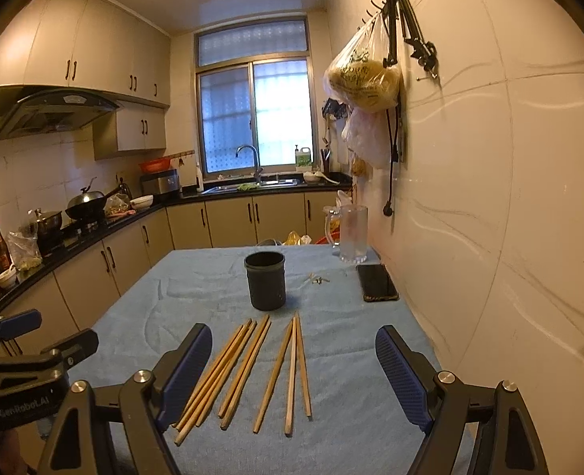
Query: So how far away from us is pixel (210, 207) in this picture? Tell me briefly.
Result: From where the picture was taken, pixel (210, 207) is about 68.5 in away.
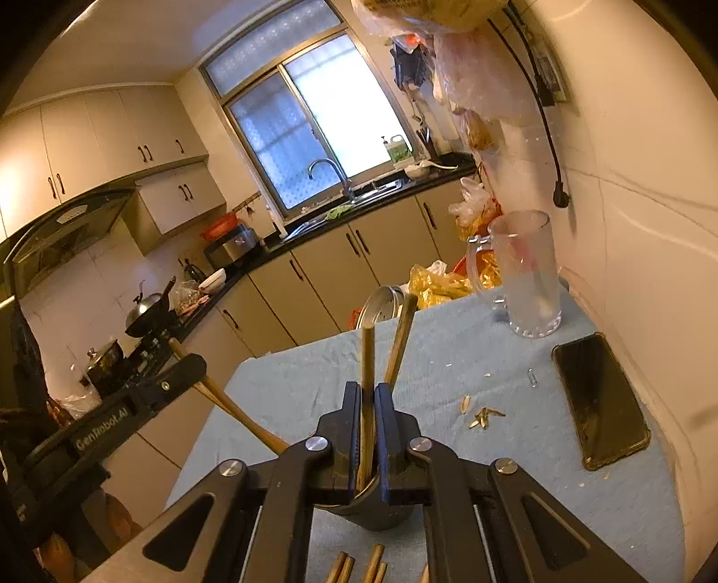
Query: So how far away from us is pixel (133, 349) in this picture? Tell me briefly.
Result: From where the picture was taken, pixel (133, 349) is about 47.2 in away.
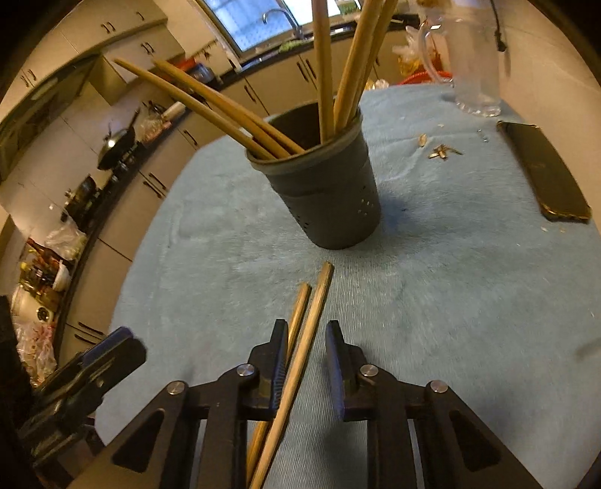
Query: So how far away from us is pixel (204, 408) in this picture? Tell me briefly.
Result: From where the picture was taken, pixel (204, 408) is about 2.5 in away.
